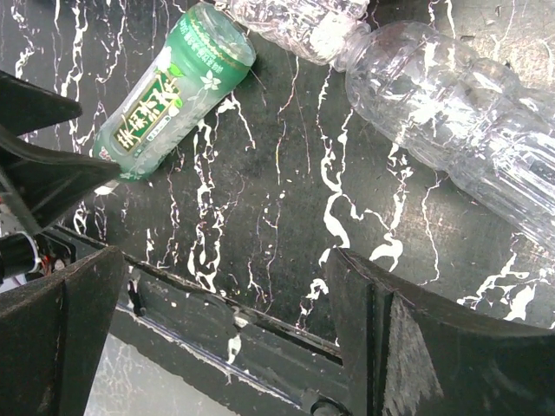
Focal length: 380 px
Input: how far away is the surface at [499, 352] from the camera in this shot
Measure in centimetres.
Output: 5.6 cm
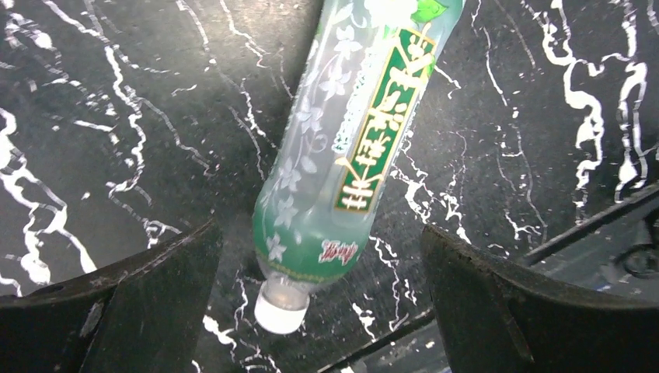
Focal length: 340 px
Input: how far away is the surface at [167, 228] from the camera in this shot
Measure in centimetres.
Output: 20.8 cm
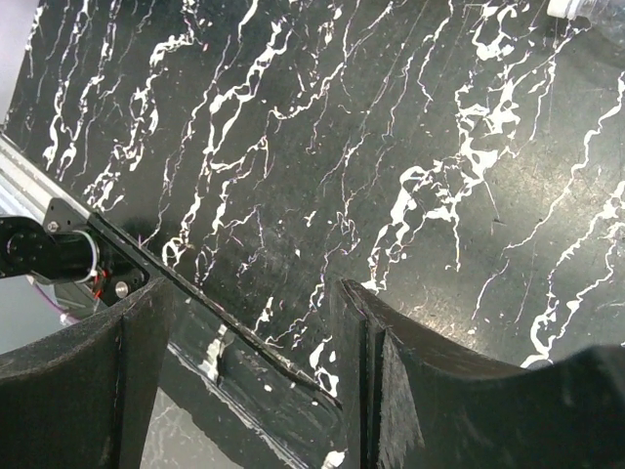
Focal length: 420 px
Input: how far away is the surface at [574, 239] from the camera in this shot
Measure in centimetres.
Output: 31.6 cm
